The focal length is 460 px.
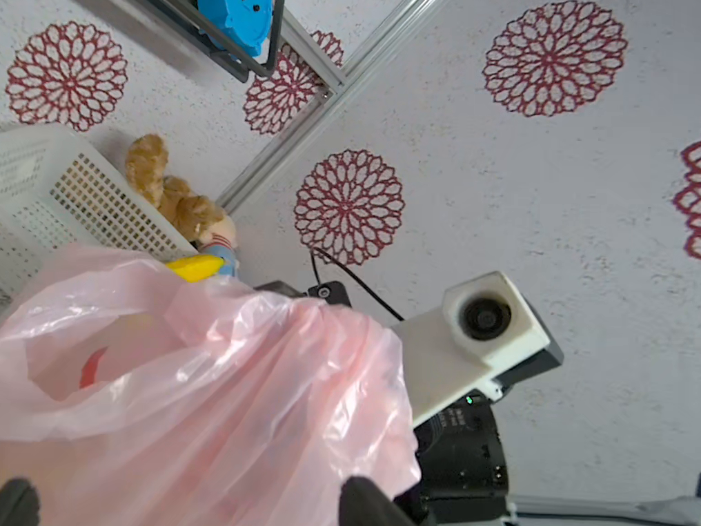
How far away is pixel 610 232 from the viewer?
78.7 centimetres

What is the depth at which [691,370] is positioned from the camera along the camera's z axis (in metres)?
0.75

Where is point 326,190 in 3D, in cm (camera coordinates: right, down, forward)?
(-5.3, -13.4, 93.4)

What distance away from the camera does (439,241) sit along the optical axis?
0.86 meters

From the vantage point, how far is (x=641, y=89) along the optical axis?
0.79 m

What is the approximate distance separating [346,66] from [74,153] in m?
0.53

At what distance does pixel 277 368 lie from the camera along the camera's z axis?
157mm

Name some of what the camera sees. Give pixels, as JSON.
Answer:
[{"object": "bag", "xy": [143, 403]}]

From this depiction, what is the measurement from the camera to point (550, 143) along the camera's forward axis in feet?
2.69

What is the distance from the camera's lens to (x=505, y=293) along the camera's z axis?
23.5 cm

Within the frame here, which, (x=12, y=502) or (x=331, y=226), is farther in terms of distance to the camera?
(x=331, y=226)

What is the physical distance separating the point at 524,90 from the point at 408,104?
0.563 ft

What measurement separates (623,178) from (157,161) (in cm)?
64.8

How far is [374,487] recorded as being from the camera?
0.306ft

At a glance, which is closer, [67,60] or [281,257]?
[67,60]

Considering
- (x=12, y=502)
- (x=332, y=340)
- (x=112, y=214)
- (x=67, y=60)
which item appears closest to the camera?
(x=12, y=502)

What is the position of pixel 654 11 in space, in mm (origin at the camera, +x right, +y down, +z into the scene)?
(395, -328, 791)

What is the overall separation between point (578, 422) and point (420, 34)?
0.62 m
